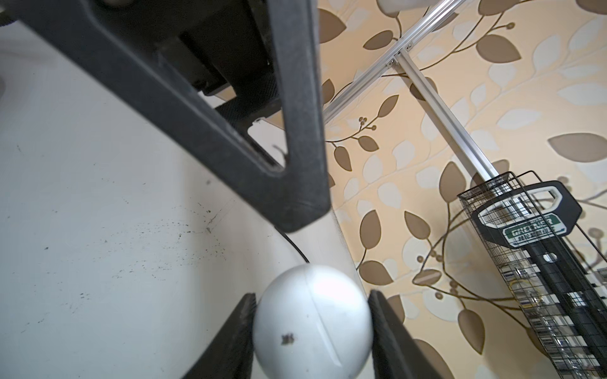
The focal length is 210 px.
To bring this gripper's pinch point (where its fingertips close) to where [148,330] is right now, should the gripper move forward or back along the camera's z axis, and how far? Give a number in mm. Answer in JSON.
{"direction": "forward", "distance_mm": 149}

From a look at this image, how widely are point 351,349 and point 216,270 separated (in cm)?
30.9

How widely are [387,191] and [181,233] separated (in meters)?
0.552

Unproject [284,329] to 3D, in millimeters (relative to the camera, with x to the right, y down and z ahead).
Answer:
(-10, 52, 81)

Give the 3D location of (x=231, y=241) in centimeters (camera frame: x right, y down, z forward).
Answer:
(-14.2, 9.5, 37.7)

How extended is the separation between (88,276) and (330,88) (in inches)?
28.82

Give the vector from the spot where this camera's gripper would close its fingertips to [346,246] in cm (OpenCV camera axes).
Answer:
(11.0, 13.3, 57.6)

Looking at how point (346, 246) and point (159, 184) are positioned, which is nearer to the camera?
point (159, 184)

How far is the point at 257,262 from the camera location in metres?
0.397

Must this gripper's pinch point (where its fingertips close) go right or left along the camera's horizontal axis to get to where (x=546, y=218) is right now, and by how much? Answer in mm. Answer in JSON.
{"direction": "right", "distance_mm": 378}

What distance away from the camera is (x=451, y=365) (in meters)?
0.510

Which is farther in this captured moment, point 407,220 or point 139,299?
point 407,220

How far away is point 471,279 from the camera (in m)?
0.512

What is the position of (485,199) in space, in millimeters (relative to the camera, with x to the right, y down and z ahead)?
(324, 28, 399)

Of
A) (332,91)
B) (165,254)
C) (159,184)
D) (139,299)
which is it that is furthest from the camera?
(332,91)

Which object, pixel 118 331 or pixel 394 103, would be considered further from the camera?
pixel 394 103

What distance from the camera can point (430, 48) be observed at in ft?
2.139

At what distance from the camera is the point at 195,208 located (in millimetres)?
358

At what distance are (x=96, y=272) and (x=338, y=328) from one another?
294 mm

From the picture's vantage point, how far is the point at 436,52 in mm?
639

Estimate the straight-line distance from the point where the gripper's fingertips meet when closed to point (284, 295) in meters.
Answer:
0.016

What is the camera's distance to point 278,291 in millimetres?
88

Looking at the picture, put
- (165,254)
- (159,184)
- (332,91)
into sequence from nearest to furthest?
(165,254), (159,184), (332,91)

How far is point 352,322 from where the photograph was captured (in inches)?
3.26

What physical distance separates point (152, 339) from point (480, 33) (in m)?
0.906

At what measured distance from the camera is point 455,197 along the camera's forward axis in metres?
0.554

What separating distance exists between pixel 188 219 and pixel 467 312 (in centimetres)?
63.4
